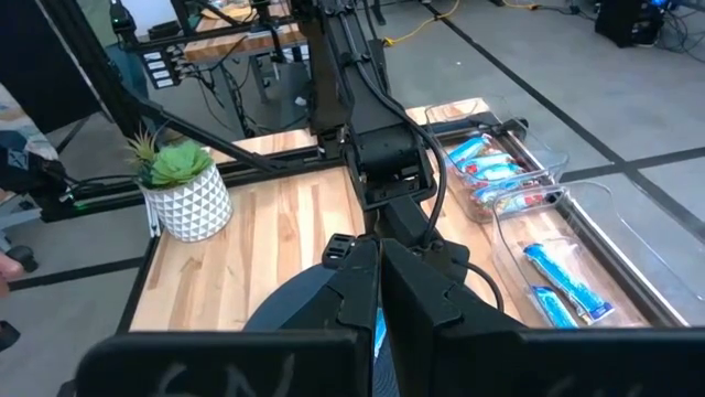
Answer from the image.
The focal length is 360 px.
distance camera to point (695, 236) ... 1.52 metres
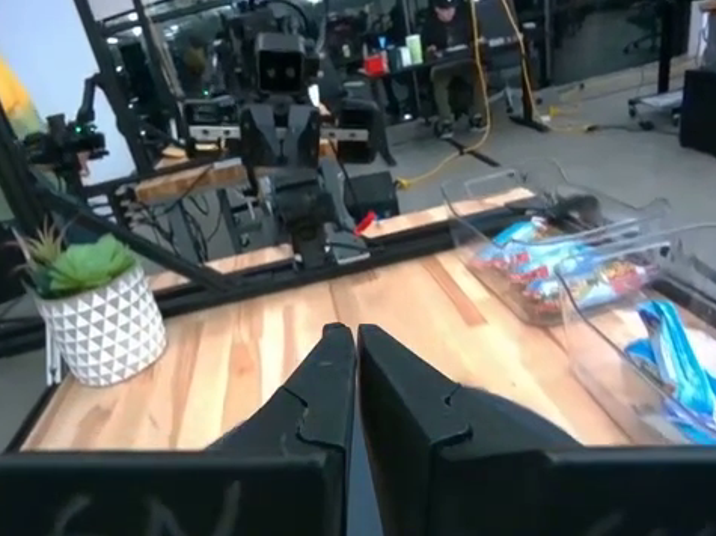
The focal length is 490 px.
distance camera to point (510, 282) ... 0.61 metres
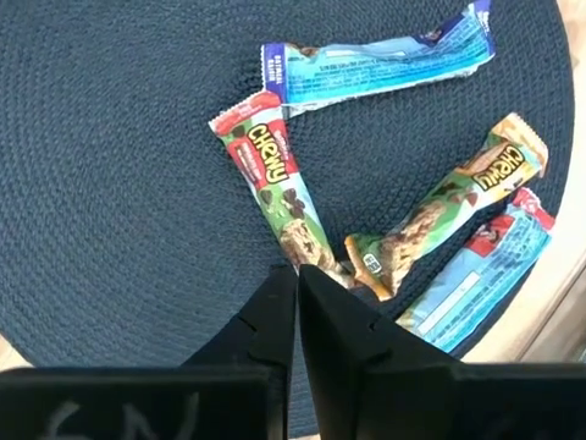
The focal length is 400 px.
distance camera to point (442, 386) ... 0.04 metres
